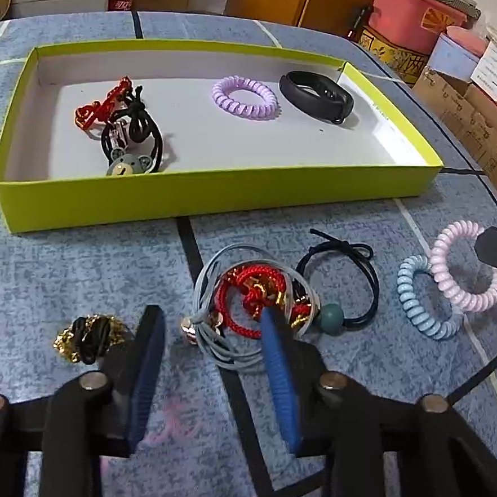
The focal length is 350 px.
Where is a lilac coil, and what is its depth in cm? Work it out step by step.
Location: (223, 87)
Edge pixels: (211, 89), (278, 106)
Size in pixels = √((278 − 211)² + (106 − 89)²) = 69 px
Actual size ≈ 5.1 cm
Distance from the camera = focal length × actual size / size in pixels = 350 × 5.1 / 69 = 25.9 cm
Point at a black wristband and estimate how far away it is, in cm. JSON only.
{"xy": [327, 102], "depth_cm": 24.8}
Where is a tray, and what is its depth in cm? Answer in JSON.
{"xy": [183, 72], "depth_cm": 26.0}
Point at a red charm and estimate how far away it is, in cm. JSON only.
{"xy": [92, 112], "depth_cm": 19.4}
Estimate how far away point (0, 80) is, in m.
0.227
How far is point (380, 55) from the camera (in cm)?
92.8
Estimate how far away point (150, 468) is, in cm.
10.1
